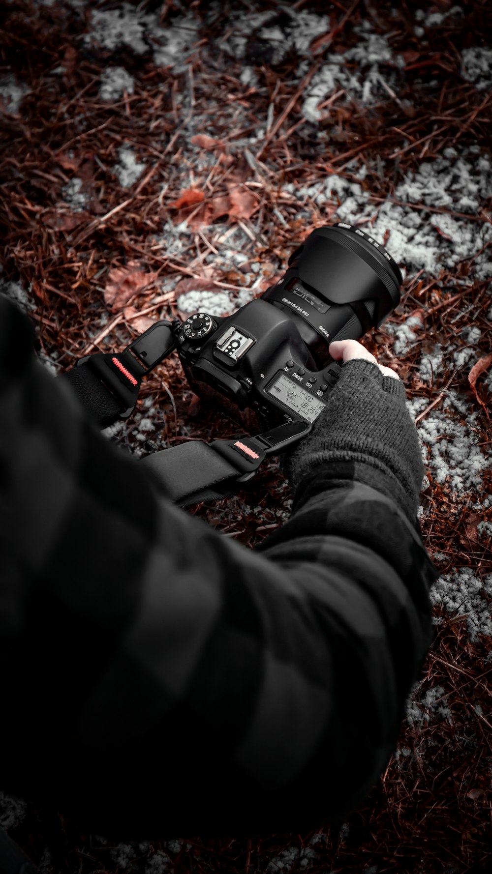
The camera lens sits 53.4 cm from the camera.
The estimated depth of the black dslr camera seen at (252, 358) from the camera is 51.2 cm.
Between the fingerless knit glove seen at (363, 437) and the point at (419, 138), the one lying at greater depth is the point at (419, 138).
